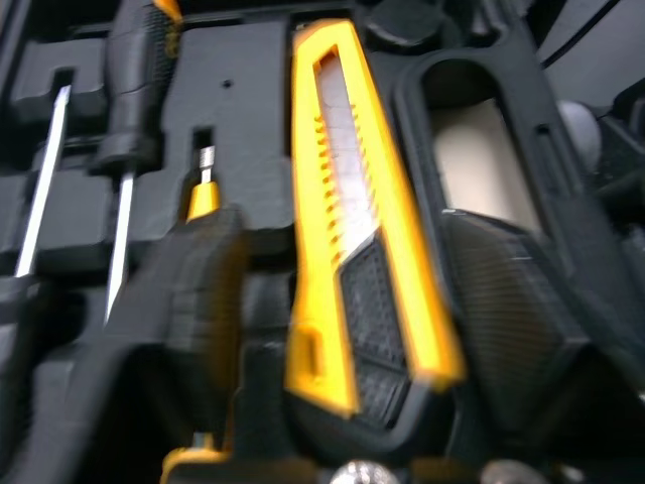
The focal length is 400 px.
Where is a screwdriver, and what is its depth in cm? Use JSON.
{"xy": [142, 47], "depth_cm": 15.3}
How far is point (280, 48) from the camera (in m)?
0.155
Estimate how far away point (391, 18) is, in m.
0.159
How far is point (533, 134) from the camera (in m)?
0.130
